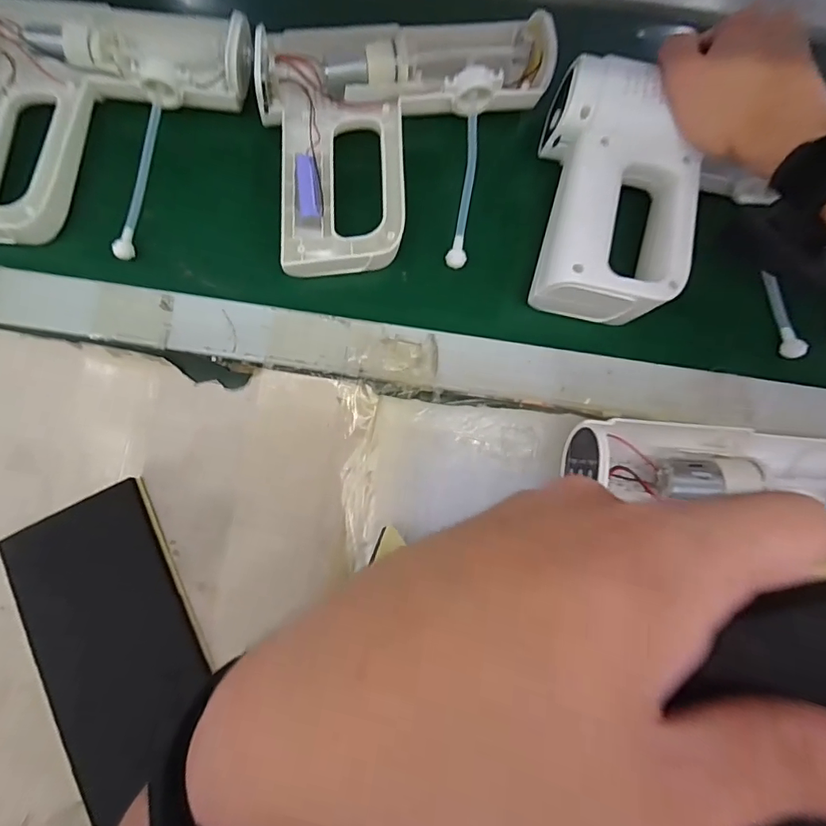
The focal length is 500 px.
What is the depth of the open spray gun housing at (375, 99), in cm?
36.0
